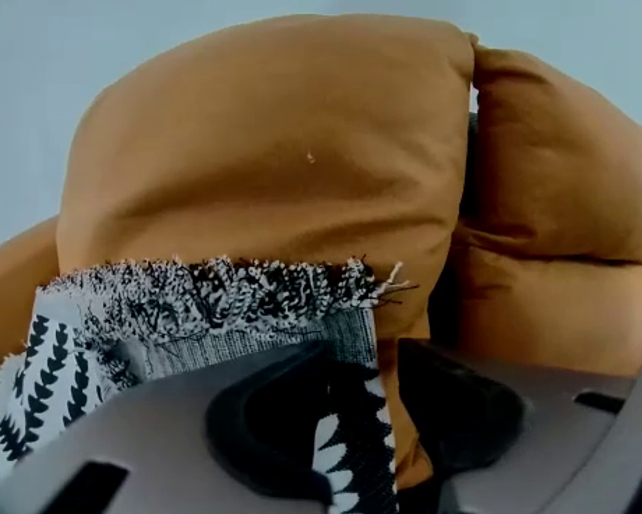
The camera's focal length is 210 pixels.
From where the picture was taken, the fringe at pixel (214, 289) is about 0.09 m away.
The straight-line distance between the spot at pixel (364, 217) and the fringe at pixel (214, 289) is 0.07 m.
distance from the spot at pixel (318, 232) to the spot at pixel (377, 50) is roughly 0.10 m
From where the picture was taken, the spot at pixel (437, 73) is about 0.08 m away.
